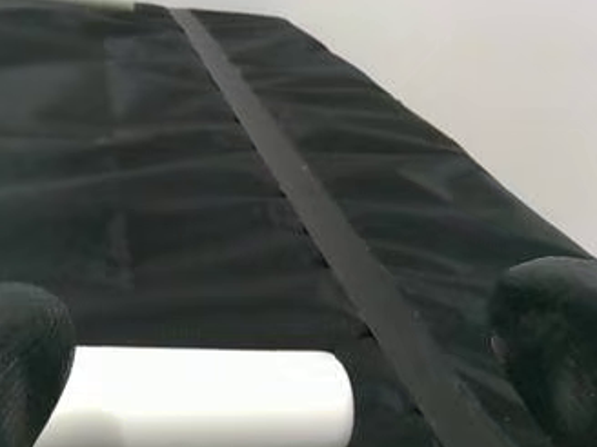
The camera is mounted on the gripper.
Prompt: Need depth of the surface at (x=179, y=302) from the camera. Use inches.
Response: 8.5 in

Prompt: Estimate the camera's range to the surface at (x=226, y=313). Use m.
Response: 0.217 m

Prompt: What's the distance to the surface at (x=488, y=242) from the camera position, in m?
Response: 0.302 m

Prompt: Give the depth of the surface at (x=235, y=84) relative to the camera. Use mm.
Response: 433 mm

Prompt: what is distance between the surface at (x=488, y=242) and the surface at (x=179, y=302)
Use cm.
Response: 13.9 cm

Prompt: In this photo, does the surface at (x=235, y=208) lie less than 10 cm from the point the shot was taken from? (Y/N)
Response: N

